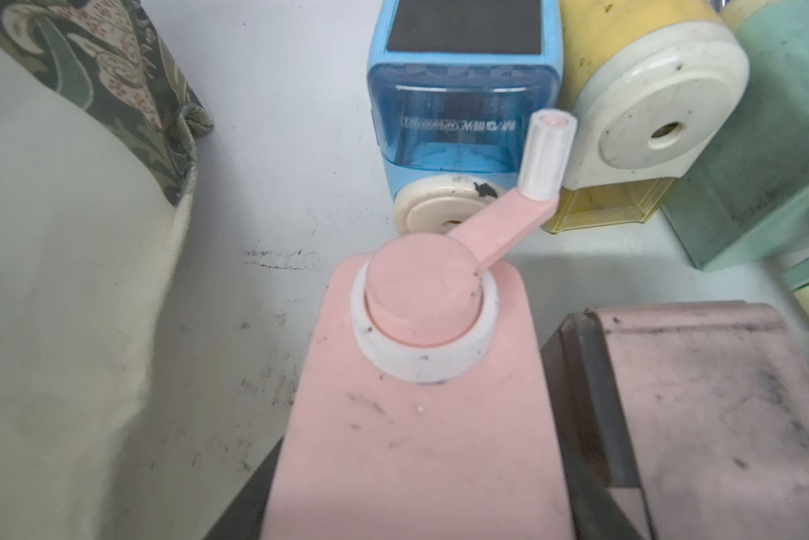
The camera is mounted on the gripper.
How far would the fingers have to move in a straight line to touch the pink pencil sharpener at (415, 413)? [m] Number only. 0.033
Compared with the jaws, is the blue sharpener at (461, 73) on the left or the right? right
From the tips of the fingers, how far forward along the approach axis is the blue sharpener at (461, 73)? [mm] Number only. 58
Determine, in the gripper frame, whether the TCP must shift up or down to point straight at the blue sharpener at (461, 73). up
